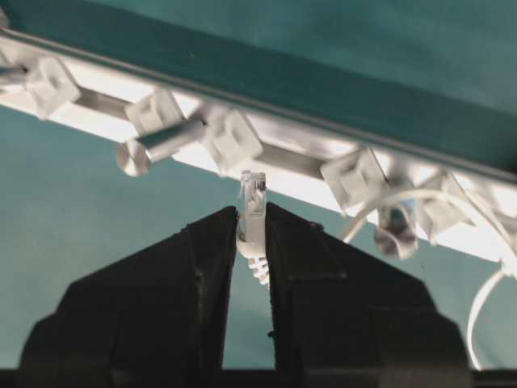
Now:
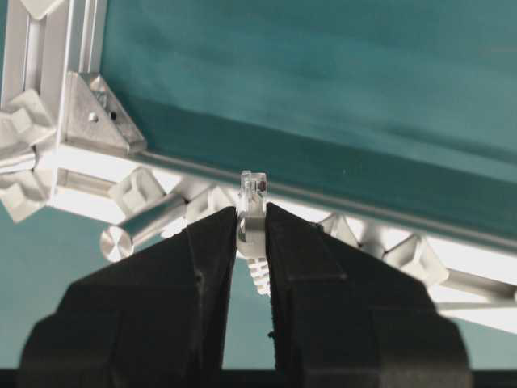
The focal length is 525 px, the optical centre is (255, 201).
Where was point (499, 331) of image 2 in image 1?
[334, 219]
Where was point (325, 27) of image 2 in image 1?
out of view
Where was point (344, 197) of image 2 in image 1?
[191, 79]
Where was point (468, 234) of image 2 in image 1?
[294, 115]
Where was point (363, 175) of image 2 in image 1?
[209, 58]
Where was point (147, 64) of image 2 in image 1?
out of view
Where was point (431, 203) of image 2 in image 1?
[271, 87]
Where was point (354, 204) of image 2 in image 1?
[193, 84]
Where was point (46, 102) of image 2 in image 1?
out of view
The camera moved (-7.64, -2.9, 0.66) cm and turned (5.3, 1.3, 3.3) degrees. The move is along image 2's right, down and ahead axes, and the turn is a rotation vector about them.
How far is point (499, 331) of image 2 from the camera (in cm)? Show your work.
Same point in image 1: (334, 219)
Lens distortion: small
Without the rotation = (334, 219) rotated by (-5.3, -1.3, -3.3) degrees = (325, 263)
Shift in x = 325 - 499 = -174 px
Pixels from centre = 325 - 255 = 70 px
Depth = (focal length * move right - pixels from centre * move ahead) / shift = (525 * (-7.64) - 70 * 0.66) / (-174) = (-4011 - 46.2) / (-174) = -4057.2 / (-174) = 23.3 cm
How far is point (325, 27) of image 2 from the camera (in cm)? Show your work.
Same point in image 1: out of view, so can't triangulate
Depth ~ 22.2 cm
